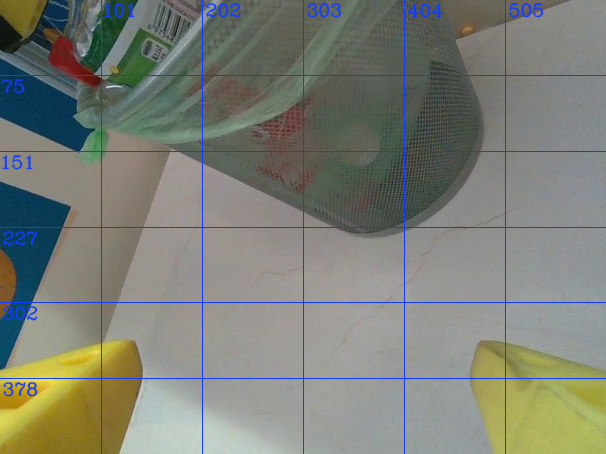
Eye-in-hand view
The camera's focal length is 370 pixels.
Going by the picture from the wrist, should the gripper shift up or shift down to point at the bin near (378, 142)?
Head up to aim at the bin near (378, 142).
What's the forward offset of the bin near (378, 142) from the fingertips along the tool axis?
7.2 inches forward.
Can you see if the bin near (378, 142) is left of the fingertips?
nope
